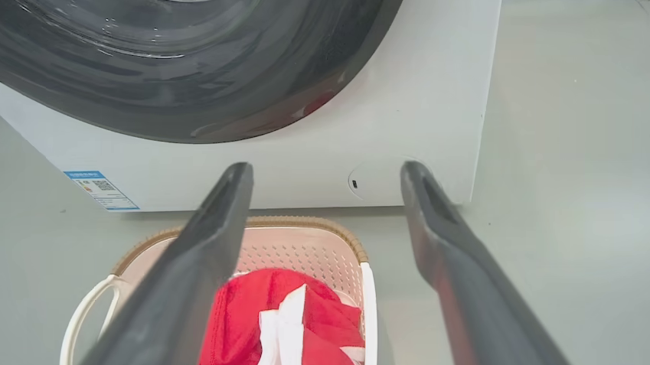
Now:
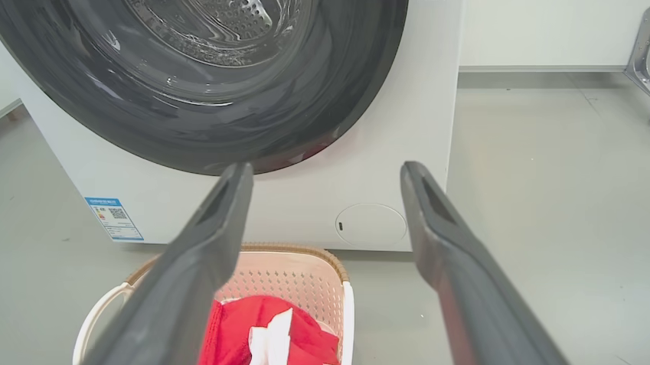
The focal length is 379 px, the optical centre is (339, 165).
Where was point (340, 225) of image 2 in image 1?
[354, 183]
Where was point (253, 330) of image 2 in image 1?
[262, 316]
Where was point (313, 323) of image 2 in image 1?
[331, 295]
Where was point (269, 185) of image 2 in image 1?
[269, 147]
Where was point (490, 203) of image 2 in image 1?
[527, 138]
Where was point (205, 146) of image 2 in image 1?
[179, 108]
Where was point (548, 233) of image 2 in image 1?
[597, 172]
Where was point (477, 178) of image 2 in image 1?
[510, 109]
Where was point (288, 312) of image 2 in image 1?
[301, 289]
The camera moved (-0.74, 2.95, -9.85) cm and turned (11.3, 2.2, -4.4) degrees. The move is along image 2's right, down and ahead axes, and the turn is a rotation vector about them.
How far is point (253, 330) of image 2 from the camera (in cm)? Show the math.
Match in image 1: (262, 316)
Lens distortion: small
With the camera's turn undone = (262, 316) rotated by (-11.3, -2.2, 4.4) degrees = (222, 405)
Shift in y = 405 − 330 = 75 px
Pixels from centre = 405 − 165 = 240 px
Depth = (focal length × move down − pixels from centre × move ahead) ÷ shift = (379 × 2.95 − 240 × (-9.85)) ÷ 75 = (1118.05 − (-2364)) ÷ 75 = 3482.05 ÷ 75 = 46.4 cm
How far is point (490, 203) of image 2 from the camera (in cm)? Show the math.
Match in image 1: (527, 138)
Lens distortion: small
With the camera's turn undone = (527, 138) rotated by (-11.3, -2.2, 4.4) degrees = (509, 227)
Shift in y = 227 − 203 = 24 px
Pixels from centre = 227 − 165 = 62 px
Depth = (focal length × move down − pixels from centre × move ahead) ÷ shift = (379 × 2.95 − 62 × (-9.85)) ÷ 24 = (1118.05 − (-610.7)) ÷ 24 = 1728.75 ÷ 24 = 72.0 cm
